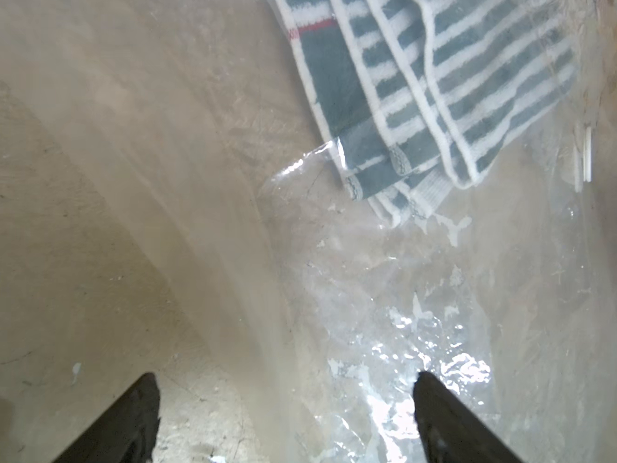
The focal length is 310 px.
The approach-axis offset between the TCP and the striped towel at (x=432, y=47) is 13 cm.
Relative to my fingers, the striped towel at (x=432, y=47) is on my right.
Relative to where the jaws point in the wrist view, the striped towel at (x=432, y=47) is 9 cm up.
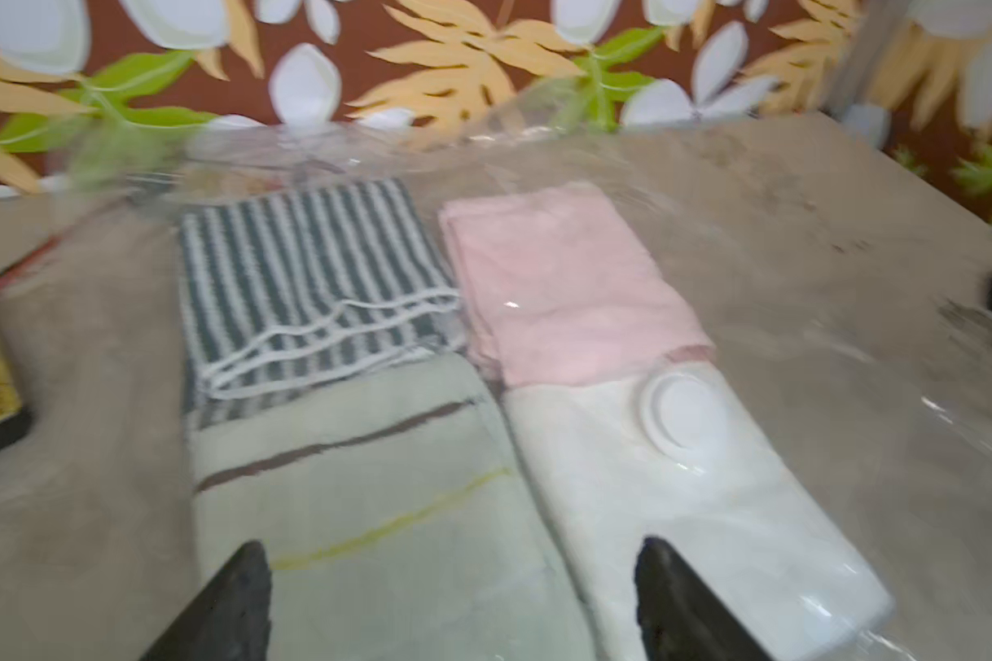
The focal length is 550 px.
The approach-axis offset between the TCP and the white towel at (x=755, y=536) is 14 cm.
Relative to my fingers, the white towel at (x=755, y=536) is on my right.
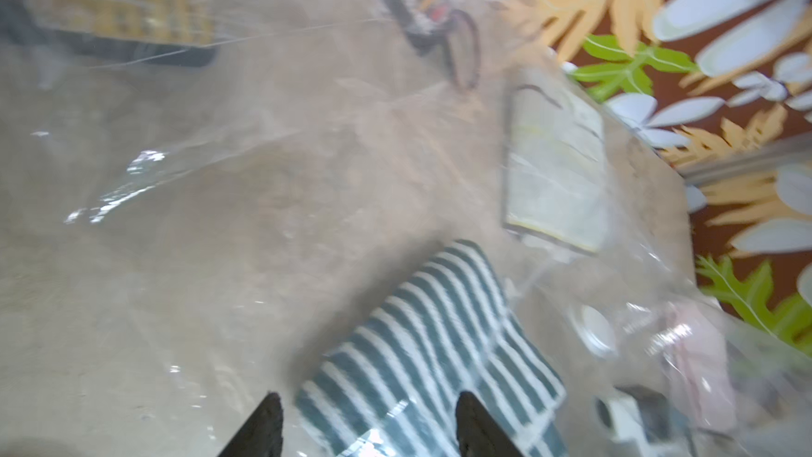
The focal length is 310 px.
The approach-axis offset between the TCP and the striped towel at (x=440, y=342) is 11 cm.
Relative to my fingers, the striped towel at (x=440, y=342) is on my right.
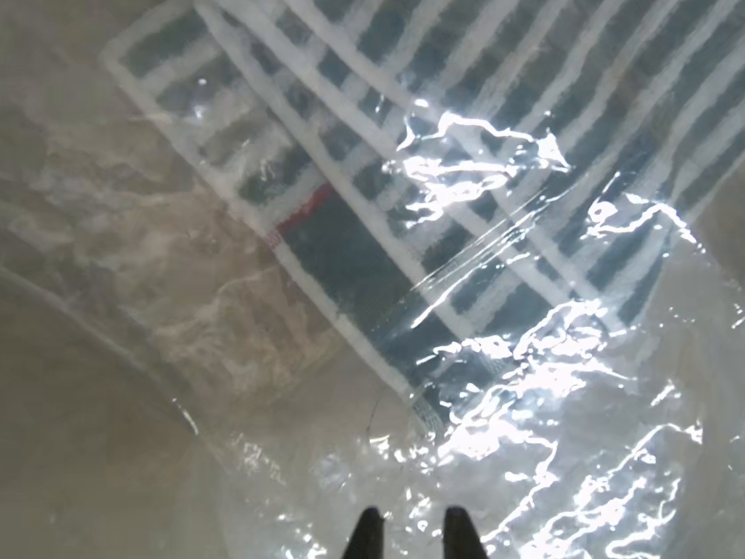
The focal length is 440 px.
The approach-axis offset between the TCP and the striped towel at (x=517, y=69) is 10 cm.
Relative to my fingers, the striped towel at (x=517, y=69) is on my right.
